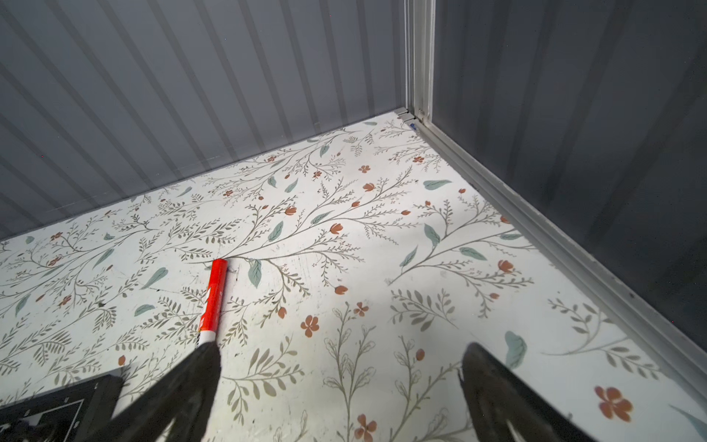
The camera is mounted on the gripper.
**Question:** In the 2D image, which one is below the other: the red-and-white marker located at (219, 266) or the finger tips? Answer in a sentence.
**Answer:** The finger tips appear below the red-and-white marker located at (219, 266) in the 2D image.

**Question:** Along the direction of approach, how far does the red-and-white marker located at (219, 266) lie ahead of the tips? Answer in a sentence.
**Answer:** Along the tool axis, the red-and-white marker located at (219, 266) sits beyond the tool tip by 0.154 m.

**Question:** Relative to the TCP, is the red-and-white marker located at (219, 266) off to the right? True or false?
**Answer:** False.

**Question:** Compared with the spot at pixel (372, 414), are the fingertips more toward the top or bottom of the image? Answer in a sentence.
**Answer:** The fingertips are closer to the top edge than the spot at pixel (372, 414).

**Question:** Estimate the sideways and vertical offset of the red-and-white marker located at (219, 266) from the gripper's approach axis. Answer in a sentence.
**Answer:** The gripper should go 0.128 m to the left and 0.078 m down.

